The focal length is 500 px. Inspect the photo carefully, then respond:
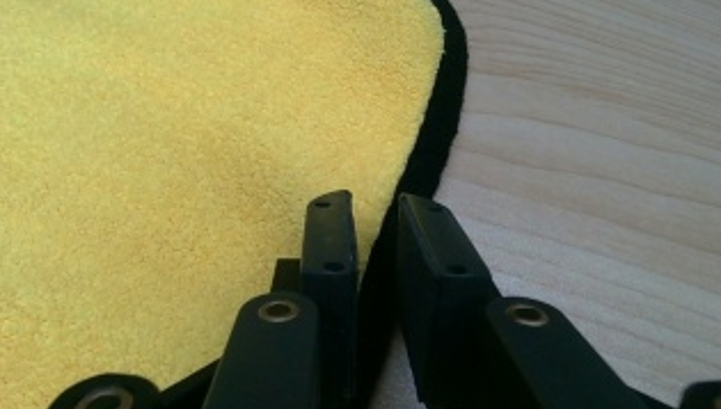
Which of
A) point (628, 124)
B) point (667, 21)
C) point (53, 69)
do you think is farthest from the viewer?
point (667, 21)

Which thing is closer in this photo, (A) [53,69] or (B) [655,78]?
(A) [53,69]

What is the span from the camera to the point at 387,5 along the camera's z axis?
0.475 ft

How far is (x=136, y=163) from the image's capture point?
0.098 meters

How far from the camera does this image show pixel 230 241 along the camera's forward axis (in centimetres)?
9.4

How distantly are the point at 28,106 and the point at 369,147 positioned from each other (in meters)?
0.073

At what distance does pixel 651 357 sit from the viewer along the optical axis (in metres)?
0.114

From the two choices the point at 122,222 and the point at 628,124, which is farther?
the point at 628,124

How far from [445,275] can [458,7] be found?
0.120m

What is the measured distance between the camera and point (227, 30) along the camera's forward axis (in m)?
0.130

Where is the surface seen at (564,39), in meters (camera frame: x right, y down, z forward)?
(0.066, -0.053, 0.166)

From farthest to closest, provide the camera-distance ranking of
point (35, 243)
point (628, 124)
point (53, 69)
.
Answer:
point (628, 124) → point (53, 69) → point (35, 243)

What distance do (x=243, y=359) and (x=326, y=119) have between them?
0.069 metres

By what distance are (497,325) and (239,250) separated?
4.9 cm

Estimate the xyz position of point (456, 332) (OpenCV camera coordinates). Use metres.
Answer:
(0.014, 0.019, 0.075)

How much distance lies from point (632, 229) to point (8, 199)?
14.3cm

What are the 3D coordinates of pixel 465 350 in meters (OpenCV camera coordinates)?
(0.016, 0.022, 0.076)

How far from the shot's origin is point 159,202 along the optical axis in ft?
0.311

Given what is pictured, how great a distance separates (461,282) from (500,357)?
12 mm

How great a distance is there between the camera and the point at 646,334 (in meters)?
0.117

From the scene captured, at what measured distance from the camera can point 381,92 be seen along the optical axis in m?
0.126

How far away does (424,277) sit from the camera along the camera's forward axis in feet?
0.254

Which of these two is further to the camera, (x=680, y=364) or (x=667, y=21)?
(x=667, y=21)
